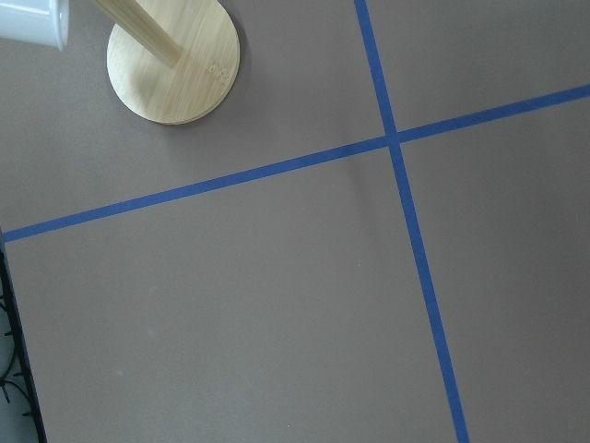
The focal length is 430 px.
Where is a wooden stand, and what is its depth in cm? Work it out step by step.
Pixel: (172, 53)
Edge pixels: (107, 62), (238, 62)
Apparent span = 238 - 107 = 131 px
True span ≈ 12.7 cm
Distance from the camera = focal length × true span / apparent span = 430 × 12.7 / 131 = 41.7 cm
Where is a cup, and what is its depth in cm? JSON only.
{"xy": [38, 22], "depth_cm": 28.0}
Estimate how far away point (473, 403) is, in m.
0.374
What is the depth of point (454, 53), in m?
0.375
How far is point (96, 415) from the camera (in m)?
0.422
